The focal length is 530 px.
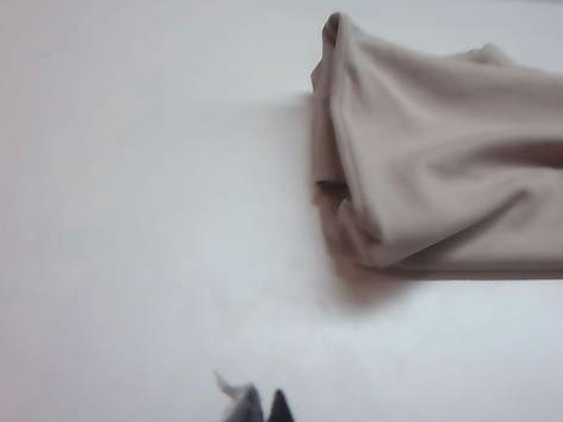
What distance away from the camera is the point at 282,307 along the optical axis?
319 millimetres

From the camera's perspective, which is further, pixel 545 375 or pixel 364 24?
pixel 364 24

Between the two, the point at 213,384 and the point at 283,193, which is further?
the point at 283,193

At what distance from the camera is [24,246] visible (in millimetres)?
332

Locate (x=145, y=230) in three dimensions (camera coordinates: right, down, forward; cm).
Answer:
(-8.6, 1.2, 34.7)

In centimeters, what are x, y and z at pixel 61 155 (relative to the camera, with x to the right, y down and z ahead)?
(-15.1, -3.9, 38.2)

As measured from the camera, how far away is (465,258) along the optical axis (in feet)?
1.113

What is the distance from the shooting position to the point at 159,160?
386 millimetres

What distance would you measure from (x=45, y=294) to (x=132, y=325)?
2.12 inches

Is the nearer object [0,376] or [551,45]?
[0,376]

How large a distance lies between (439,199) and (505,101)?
156mm

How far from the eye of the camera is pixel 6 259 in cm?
32.5

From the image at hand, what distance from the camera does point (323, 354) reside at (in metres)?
0.302

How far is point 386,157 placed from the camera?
1.168 ft

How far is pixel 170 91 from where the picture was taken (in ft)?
1.432

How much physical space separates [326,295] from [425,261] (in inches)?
2.65

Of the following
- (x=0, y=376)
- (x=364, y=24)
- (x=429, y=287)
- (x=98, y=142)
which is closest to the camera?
(x=0, y=376)

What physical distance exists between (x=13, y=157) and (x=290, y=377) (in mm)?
241

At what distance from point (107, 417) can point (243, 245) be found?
0.123 metres

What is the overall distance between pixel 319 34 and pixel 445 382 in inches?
13.56

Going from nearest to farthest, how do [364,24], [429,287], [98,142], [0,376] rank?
[0,376]
[429,287]
[98,142]
[364,24]

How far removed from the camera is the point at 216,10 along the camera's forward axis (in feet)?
1.702

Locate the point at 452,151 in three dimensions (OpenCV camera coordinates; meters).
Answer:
(0.120, -0.042, 0.367)
